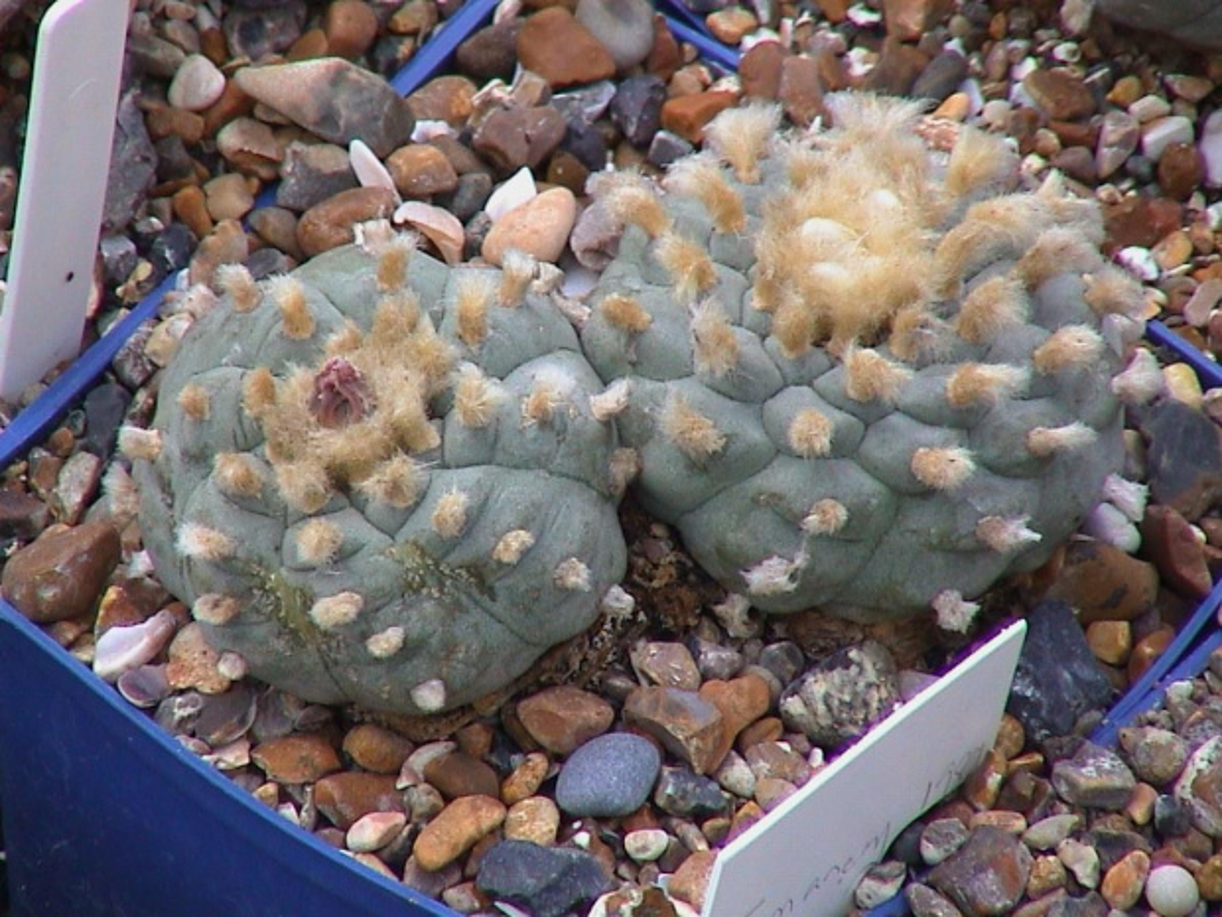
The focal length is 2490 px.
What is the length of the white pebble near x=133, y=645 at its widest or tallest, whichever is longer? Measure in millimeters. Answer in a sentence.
The longest side of the white pebble near x=133, y=645 is approximately 12 mm.
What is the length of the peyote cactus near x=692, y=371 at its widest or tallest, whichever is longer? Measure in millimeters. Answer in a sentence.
The longest side of the peyote cactus near x=692, y=371 is approximately 122 mm.
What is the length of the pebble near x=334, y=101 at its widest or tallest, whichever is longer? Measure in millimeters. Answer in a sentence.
The longest side of the pebble near x=334, y=101 is approximately 27 mm.
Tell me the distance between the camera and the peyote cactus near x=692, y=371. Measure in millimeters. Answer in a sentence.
From where the picture was taken, the peyote cactus near x=692, y=371 is about 303 mm away.
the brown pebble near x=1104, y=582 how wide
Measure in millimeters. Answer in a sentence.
The estimated width of the brown pebble near x=1104, y=582 is 13 mm.
